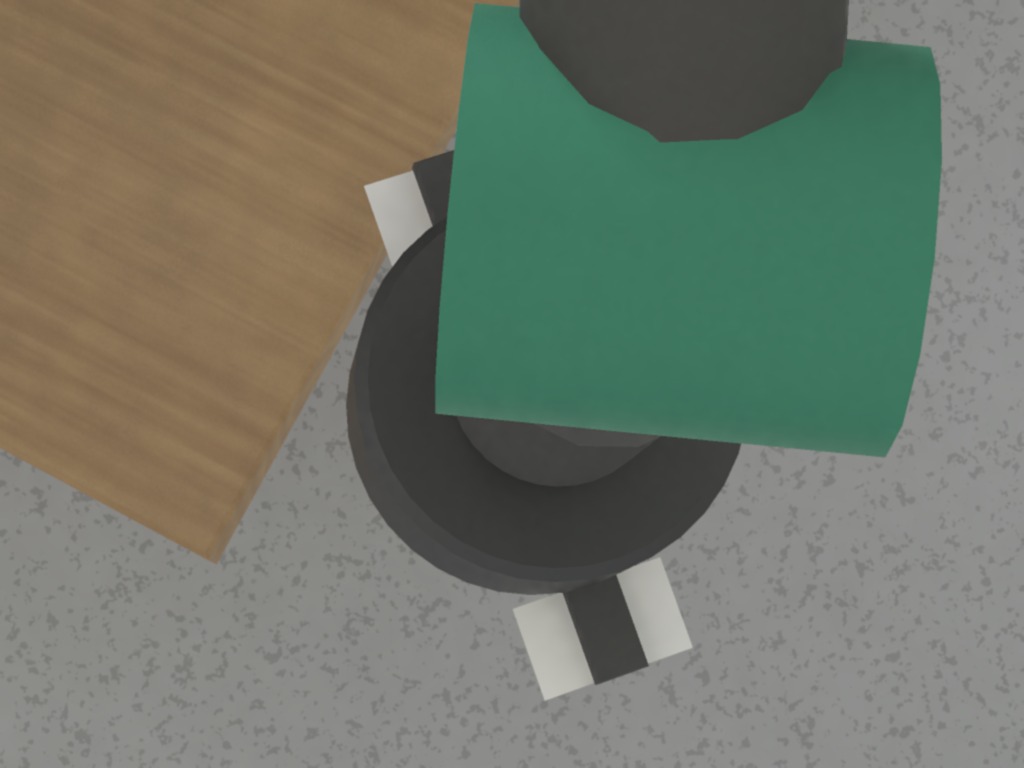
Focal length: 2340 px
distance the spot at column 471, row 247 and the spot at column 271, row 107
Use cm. About 52.5 cm.
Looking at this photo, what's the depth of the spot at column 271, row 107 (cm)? About 83.9 cm.
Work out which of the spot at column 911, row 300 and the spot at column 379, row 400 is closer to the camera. The spot at column 911, row 300.
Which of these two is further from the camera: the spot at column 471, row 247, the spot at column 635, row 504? The spot at column 635, row 504.
